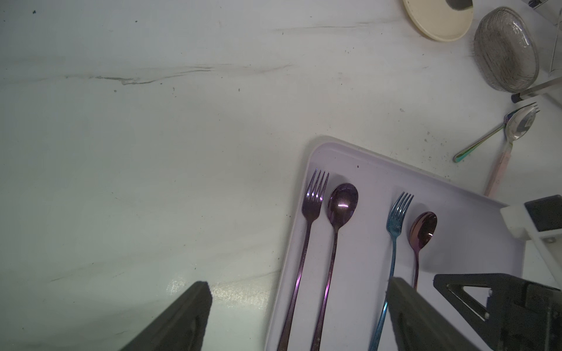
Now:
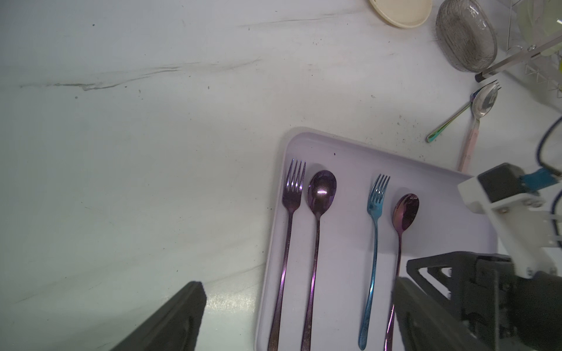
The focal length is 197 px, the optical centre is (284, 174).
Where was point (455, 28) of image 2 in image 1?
[495, 45]
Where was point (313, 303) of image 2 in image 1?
[325, 316]
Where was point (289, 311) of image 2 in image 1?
[300, 321]
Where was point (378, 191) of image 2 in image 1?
[399, 209]
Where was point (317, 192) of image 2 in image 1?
[338, 205]
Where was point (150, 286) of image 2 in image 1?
[168, 281]
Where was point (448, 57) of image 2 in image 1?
[484, 74]
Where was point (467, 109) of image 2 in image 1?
[500, 130]
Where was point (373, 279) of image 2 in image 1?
hidden
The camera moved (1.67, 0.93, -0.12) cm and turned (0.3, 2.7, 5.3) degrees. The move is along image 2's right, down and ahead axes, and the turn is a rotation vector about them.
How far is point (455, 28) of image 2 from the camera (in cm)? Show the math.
Same point in image 1: (495, 45)
Lens distortion: small, but non-square pixels can throw off triangulation
Depth ≈ 37.3 cm
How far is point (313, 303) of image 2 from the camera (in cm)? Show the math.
Same point in image 1: (325, 316)
Lens distortion: small, but non-square pixels can throw off triangulation
Depth ≈ 24.3 cm
